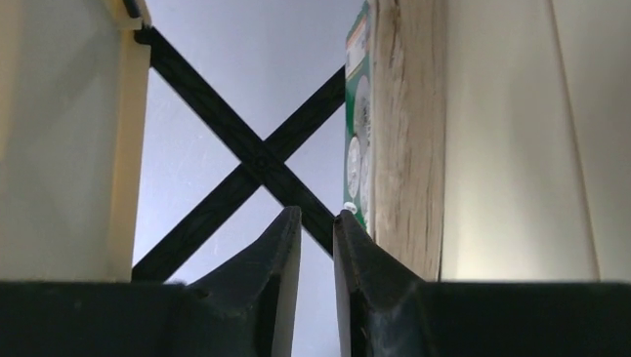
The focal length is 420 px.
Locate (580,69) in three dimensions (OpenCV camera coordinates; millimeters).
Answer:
(79, -32, 122)

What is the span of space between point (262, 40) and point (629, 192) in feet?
1.479

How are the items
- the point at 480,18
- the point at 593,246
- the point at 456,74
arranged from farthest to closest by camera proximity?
the point at 456,74 → the point at 480,18 → the point at 593,246

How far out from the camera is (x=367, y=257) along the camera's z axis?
0.319 ft

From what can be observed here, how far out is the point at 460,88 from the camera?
0.198 metres

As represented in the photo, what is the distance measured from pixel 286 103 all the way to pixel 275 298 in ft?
1.493

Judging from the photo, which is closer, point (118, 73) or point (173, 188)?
point (118, 73)

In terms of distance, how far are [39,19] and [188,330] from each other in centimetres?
22.2

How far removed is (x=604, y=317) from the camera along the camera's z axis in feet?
0.106

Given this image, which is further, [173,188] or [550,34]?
[173,188]

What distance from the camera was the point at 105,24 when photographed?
11.82 inches

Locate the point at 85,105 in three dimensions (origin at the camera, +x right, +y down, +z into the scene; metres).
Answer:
(-0.144, -0.046, 0.266)

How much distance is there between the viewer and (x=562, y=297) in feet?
0.109

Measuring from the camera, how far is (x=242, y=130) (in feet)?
1.167

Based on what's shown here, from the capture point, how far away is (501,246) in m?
0.163

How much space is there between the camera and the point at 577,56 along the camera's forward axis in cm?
12.3

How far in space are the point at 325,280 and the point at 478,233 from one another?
425 millimetres

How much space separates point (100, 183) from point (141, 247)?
270 millimetres

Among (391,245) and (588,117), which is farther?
(391,245)

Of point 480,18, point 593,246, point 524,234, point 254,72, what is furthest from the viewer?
point 254,72

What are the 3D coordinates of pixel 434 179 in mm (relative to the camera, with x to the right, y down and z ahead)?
(60, 1, 213)

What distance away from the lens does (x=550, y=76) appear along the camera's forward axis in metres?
0.135

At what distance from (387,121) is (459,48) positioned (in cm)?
4.9
